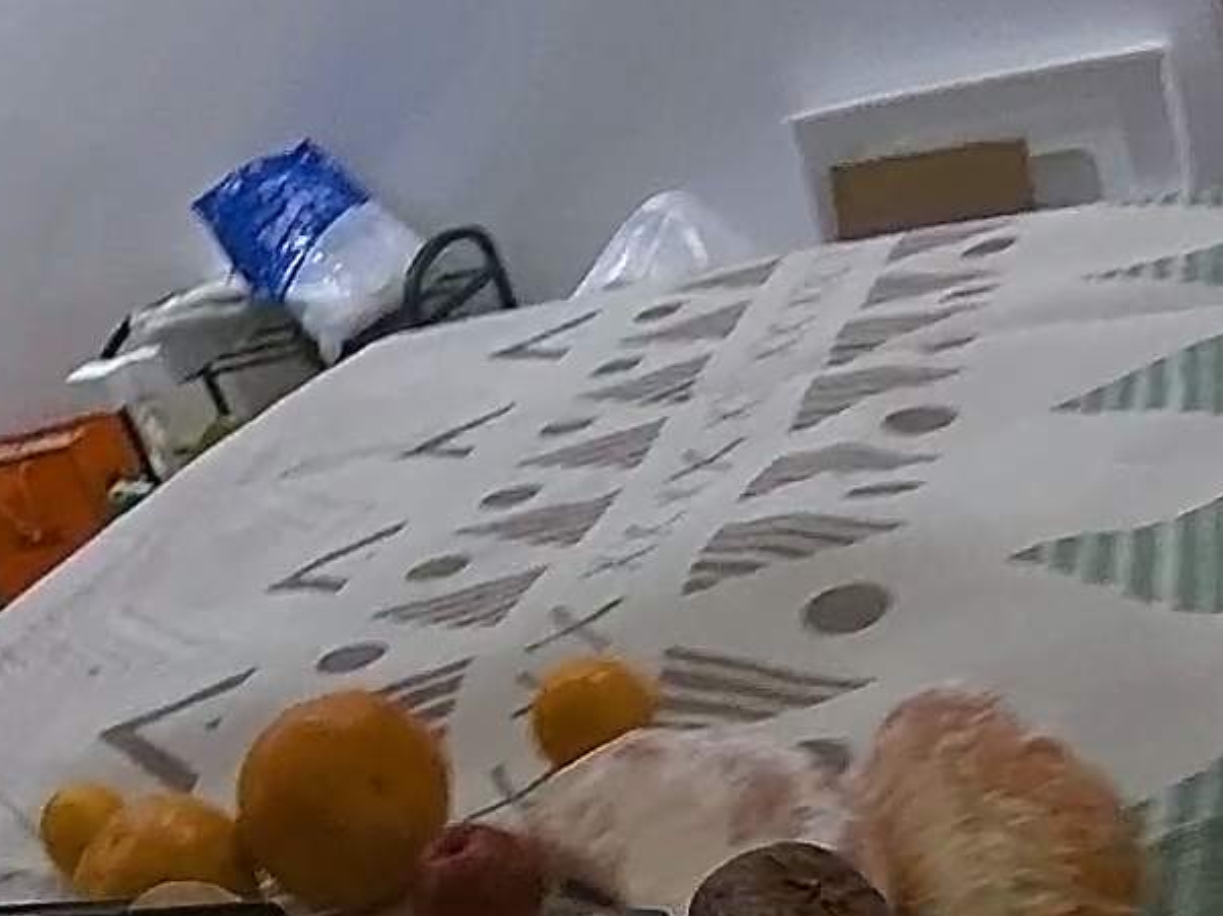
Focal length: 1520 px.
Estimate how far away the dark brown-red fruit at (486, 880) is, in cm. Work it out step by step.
Actual size: about 2.4 cm
Endpoints: (414, 893), (546, 871)
Size in the image = sqrt((546 - 414)^2 + (893 - 871)^2) = 134 px
Depth = focal length * actual size / size in the image = 1520 * 2.4 / 134 = 27.2 cm
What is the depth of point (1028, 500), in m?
0.34
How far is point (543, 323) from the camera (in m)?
0.60
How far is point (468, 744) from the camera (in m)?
0.33
